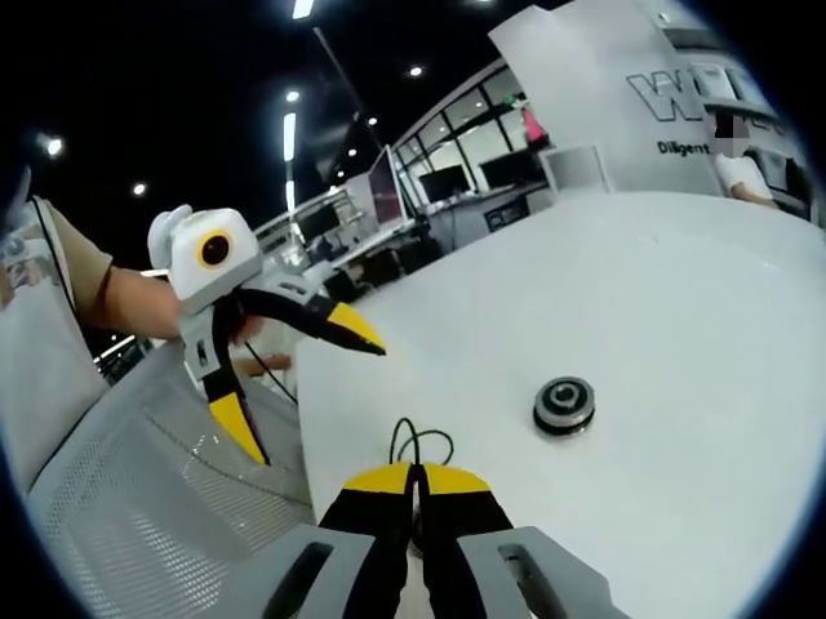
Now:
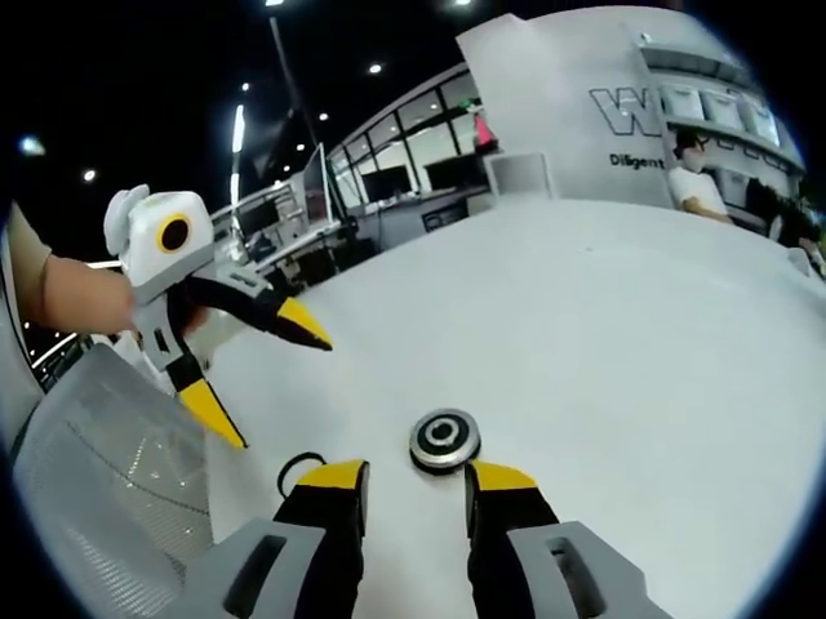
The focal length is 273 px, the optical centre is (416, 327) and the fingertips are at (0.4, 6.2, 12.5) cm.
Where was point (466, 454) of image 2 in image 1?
[583, 416]
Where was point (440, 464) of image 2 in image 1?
[564, 423]
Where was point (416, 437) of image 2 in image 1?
[541, 400]
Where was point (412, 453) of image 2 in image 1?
[536, 415]
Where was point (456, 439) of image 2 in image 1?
[576, 401]
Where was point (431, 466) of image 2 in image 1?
[556, 425]
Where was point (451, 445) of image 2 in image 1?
[572, 407]
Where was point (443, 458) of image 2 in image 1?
[566, 418]
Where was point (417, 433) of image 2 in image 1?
[542, 397]
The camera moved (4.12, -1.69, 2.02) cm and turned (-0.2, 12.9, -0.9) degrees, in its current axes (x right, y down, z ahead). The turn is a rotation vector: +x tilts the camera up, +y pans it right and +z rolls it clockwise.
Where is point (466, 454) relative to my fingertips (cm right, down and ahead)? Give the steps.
Same point in image 1: (583, 416)
Lens distortion: too large to triangulate
Depth ≈ 13.6 cm
Right of the camera ≈ 2.7 cm
Down from the camera ≈ 6.9 cm
Offset = (right, down, depth) - fingertips = (2.7, 6.9, 13.6) - (0.4, 6.2, 12.5) = (2.3, 0.7, 1.1) cm
Between the fingers? maybe
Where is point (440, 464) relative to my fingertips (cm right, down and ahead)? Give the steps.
Same point in image 1: (564, 423)
Lens distortion: too large to triangulate
Depth ≈ 13.6 cm
Right of the camera ≈ 1.3 cm
Down from the camera ≈ 7.6 cm
Offset = (right, down, depth) - fingertips = (1.3, 7.6, 13.6) - (0.4, 6.2, 12.5) = (0.9, 1.4, 1.1) cm
Between the fingers? maybe
